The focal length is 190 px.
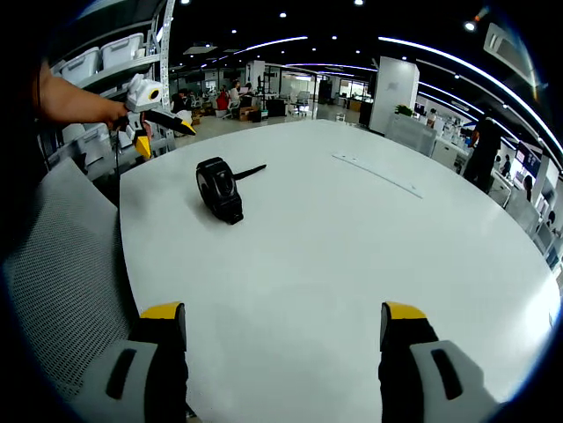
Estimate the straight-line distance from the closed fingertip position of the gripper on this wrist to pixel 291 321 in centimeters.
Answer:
6.6

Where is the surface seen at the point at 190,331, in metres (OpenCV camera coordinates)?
(-0.099, 0.120, 0.150)

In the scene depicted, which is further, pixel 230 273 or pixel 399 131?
pixel 399 131

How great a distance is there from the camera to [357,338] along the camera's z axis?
0.15 meters

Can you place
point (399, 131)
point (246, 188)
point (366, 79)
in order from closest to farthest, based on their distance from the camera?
point (246, 188) → point (399, 131) → point (366, 79)

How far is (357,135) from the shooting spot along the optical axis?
0.82 m

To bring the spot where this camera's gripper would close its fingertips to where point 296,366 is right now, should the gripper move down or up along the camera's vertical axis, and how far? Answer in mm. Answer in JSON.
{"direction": "down", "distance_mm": 78}

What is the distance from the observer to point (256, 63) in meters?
4.34

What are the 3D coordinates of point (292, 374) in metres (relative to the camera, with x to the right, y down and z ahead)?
(0.007, 0.146, 0.127)

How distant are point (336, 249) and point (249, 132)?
649 millimetres

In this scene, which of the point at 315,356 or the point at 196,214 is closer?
the point at 315,356

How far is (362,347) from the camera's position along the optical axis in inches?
5.75

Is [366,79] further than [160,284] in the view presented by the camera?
Yes

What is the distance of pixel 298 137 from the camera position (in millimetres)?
681

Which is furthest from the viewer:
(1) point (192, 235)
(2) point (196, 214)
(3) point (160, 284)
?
(2) point (196, 214)

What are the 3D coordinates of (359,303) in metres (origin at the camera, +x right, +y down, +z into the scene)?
(0.086, 0.100, 0.188)

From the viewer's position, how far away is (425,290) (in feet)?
0.63

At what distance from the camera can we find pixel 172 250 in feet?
0.76

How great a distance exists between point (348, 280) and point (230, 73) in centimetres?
716.0

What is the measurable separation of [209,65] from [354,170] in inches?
274.51

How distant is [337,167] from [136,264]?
48.6cm

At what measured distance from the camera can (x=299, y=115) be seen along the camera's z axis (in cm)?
465.8

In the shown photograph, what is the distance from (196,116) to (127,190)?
15.334 feet

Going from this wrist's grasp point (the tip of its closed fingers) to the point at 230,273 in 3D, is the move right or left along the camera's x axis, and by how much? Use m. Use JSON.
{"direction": "left", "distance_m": 0.070}

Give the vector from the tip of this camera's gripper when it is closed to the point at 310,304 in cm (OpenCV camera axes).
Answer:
(2.4, 3.4, 6.3)

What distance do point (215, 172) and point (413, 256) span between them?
12.99 inches

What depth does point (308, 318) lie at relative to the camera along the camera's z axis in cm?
17.5
